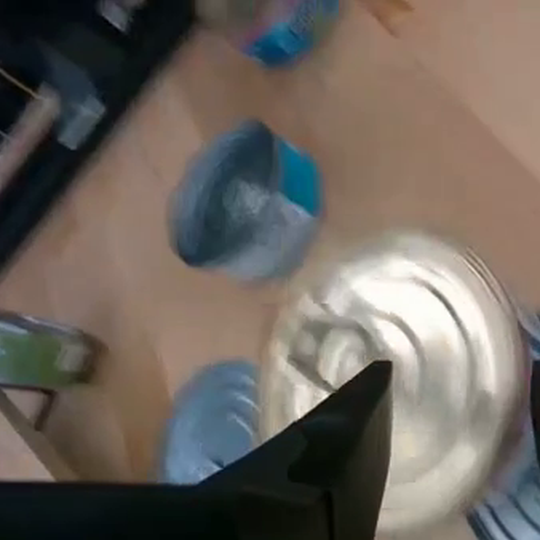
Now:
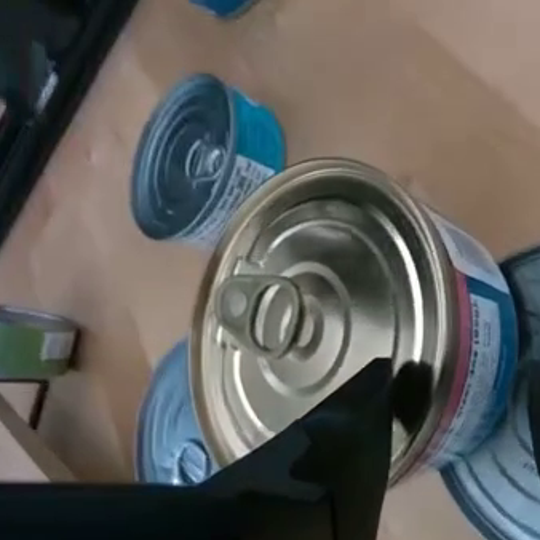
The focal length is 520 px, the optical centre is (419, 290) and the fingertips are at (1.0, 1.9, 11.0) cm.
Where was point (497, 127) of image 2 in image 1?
[528, 199]
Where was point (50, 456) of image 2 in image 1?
[58, 461]
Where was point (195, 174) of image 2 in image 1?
[235, 209]
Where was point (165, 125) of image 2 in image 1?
[211, 163]
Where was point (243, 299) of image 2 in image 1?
[313, 340]
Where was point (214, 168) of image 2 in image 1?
[254, 205]
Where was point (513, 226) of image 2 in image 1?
out of view
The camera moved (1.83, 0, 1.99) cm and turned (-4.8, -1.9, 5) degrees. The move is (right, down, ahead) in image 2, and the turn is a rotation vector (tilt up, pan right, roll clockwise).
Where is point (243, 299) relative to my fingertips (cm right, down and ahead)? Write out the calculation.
In image 1: (313, 340)
Lens distortion: small
Without the rotation = (313, 340) rotated by (4.8, 1.9, -5) degrees = (334, 304)
Shift in x = 334 − 243 = 91 px
Pixels from centre = 334 − 419 = -85 px
Depth = (focal length × move right − pixels from centre × move ahead) / shift = (520 × 1.83 − (-85) × 1.99) / 91 = (951.6 − (-169.15)) / 91 = 1120.75 / 91 = 12.3 cm
Right of the camera = (x − centre x) × depth / focal length = (243 − 419) × 12.3 / 520 = -4.2 cm
Down from the camera = (y − centre y) × depth / focal length = (299 − 290) × 12.3 / 520 = 0.2 cm
Offset = (right, down, depth) − fingertips = (-4.2, 0.2, 12.3) − (1.0, 1.9, 11.0) = (-5.2, -1.7, 1.3) cm
Would the fingertips close on that exact spot? no
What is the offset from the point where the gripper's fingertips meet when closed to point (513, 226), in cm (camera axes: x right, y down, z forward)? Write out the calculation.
In image 1: out of view, so can't triangulate
Estimated depth ≈ 18.2 cm
Right of the camera = (x − centre x) × depth / focal length = (513 − 419) × 18.2 / 520 = 3.3 cm
Down from the camera = (y − centre y) × depth / focal length = (226 − 290) × 18.2 / 520 = -2.2 cm
Offset = (right, down, depth) − fingertips = (3.3, -2.2, 18.2) − (1.0, 1.9, 11.0) = (2.3, -4.1, 7.2) cm
Would the fingertips close on that exact spot? no
